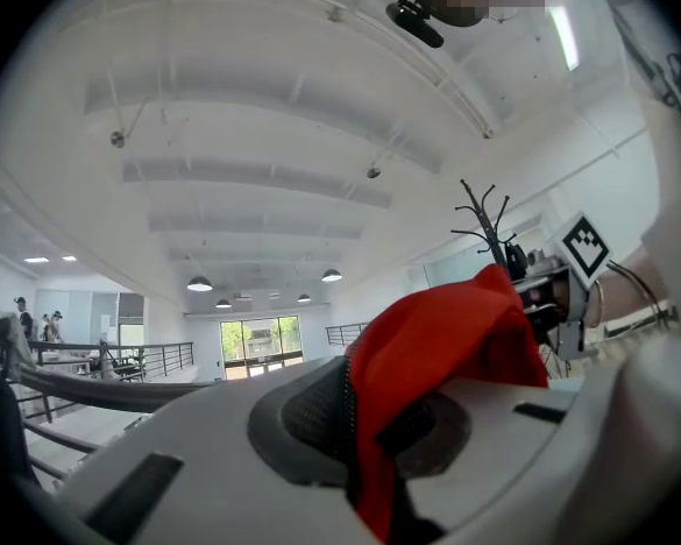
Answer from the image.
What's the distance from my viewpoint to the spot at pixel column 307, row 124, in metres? 1.86
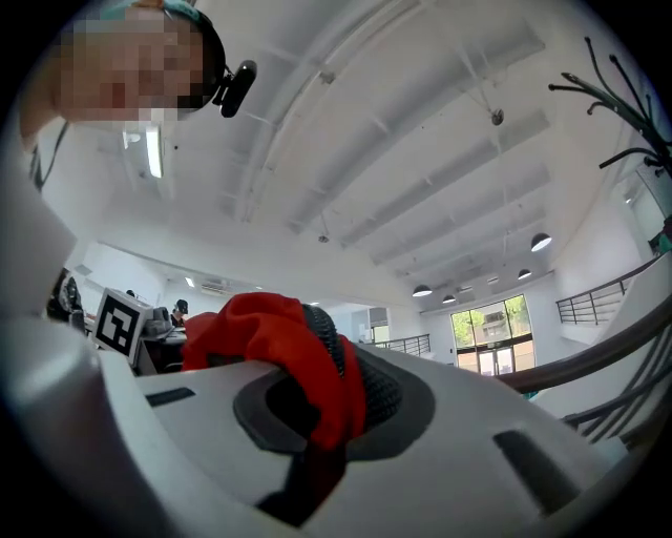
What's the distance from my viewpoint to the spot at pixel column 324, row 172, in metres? 2.46
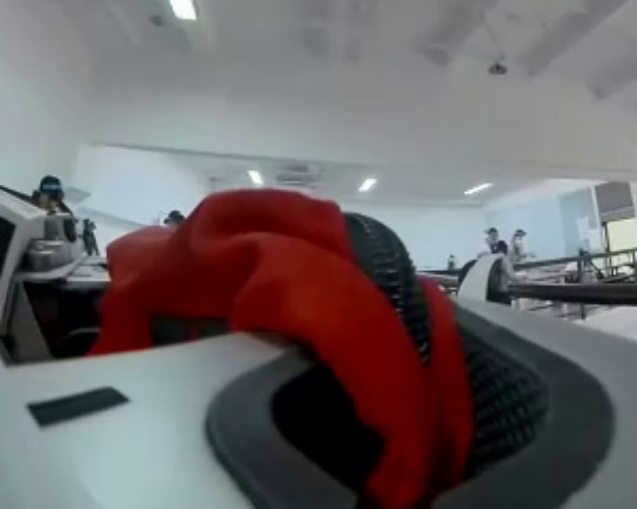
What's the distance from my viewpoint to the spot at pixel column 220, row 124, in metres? 3.28
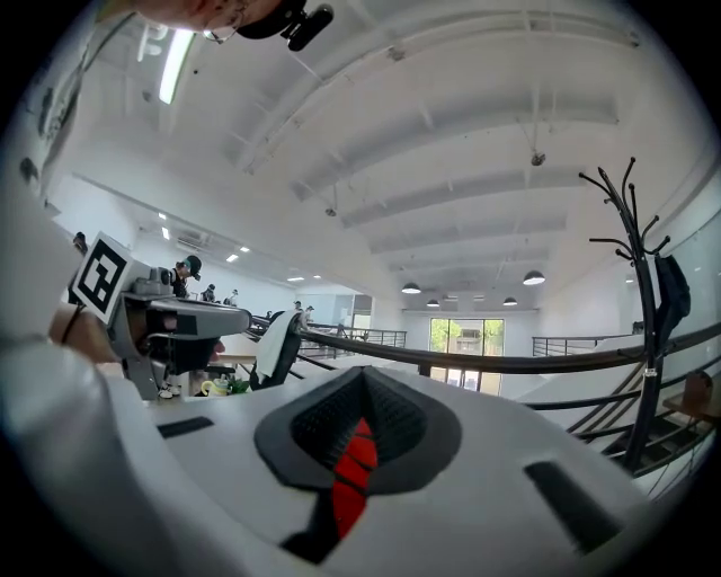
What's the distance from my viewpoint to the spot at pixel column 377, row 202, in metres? 3.62
